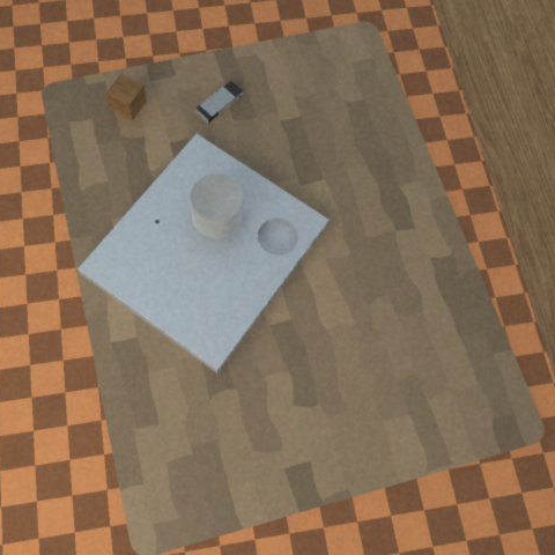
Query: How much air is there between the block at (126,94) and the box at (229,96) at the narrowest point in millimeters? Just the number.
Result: 52
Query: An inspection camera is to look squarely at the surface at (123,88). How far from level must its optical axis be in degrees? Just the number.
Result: 90
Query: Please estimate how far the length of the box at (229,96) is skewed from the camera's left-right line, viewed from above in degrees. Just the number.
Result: 45
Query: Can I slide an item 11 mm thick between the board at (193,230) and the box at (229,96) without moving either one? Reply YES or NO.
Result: YES.
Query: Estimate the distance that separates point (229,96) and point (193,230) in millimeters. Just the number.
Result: 158
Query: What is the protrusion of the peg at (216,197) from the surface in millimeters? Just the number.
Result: 39
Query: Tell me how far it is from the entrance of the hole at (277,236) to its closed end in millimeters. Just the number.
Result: 13
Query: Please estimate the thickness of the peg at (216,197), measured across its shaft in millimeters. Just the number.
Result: 47
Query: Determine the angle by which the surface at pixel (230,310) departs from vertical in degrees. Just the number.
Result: 90
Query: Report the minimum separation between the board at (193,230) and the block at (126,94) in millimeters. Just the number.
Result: 67
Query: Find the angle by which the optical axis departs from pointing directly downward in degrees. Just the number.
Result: 21
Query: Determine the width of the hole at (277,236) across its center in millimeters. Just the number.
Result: 38
